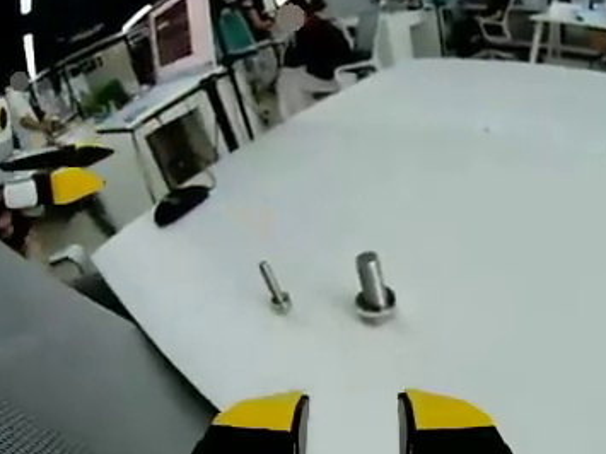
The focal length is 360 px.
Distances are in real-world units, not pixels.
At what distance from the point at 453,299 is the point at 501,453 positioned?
258mm

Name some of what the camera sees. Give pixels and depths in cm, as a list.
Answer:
- small bolt (275, 287): 35.2 cm
- white table (588, 202): 34.4 cm
- threaded stud (374, 287): 29.4 cm

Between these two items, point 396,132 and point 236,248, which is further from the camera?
point 396,132

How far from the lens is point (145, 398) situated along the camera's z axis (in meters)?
0.285

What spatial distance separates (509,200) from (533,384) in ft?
0.828

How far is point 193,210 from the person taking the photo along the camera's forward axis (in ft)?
2.008

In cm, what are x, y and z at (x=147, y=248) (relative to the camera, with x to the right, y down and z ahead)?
(-25.5, 3.4, 55.1)

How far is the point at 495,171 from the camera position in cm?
45.4

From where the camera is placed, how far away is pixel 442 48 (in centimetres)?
362.6

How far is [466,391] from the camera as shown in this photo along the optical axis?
22.9cm

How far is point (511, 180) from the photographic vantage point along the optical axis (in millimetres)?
425

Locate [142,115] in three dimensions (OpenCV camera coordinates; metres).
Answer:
(-0.339, -0.231, 0.675)

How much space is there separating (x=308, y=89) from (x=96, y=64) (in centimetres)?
401.0

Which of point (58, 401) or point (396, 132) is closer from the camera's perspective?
point (58, 401)

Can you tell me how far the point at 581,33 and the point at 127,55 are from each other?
6.362 m

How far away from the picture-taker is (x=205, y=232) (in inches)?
21.12

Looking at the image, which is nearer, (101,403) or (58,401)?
(58,401)

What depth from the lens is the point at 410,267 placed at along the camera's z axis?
356mm
